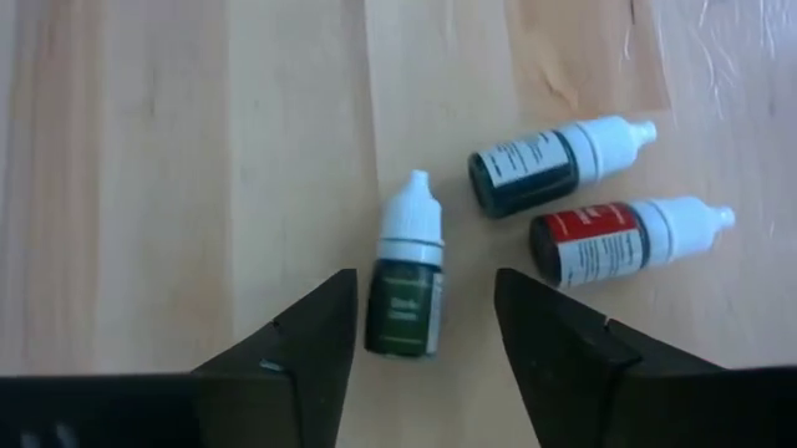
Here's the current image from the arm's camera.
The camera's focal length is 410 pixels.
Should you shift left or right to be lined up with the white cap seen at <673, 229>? Right.
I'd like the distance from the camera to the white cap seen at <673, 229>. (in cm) 9.7 centimeters.
